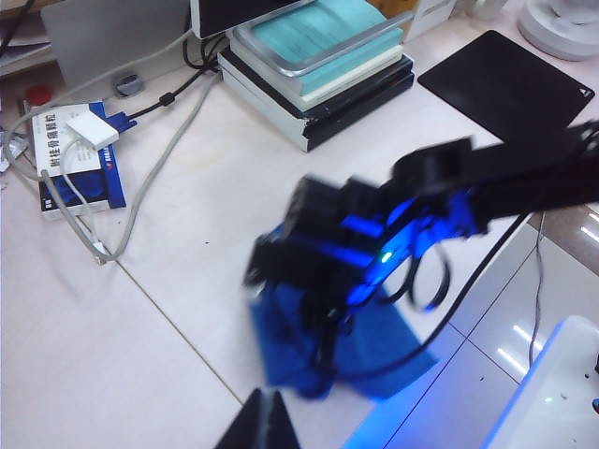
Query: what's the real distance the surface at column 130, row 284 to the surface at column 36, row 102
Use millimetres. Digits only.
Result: 343
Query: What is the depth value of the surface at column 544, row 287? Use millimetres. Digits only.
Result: 1561
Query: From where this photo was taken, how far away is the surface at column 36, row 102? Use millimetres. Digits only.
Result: 640
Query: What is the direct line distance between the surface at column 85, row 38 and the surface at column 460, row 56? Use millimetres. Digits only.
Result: 716
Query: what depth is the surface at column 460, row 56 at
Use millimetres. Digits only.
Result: 911
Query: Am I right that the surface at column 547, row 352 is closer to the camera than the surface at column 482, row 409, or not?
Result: yep
